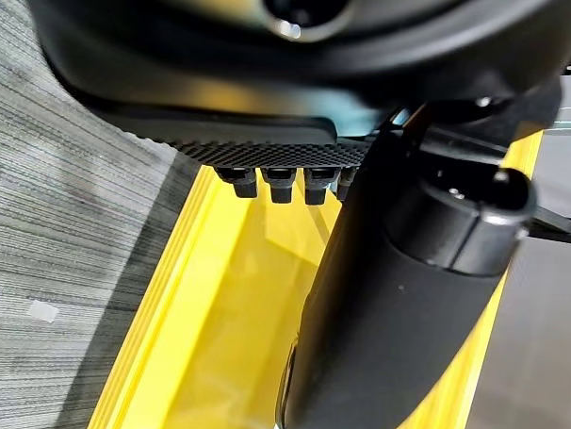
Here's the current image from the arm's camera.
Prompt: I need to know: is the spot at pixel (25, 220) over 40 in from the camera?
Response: No.

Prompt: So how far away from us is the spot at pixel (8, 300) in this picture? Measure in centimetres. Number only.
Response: 47.4

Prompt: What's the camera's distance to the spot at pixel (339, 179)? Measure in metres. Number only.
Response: 0.151

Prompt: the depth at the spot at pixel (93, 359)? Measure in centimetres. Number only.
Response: 58.9

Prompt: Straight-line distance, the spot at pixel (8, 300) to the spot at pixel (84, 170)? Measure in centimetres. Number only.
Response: 24.1

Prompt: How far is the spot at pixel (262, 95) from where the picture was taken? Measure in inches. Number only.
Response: 2.1

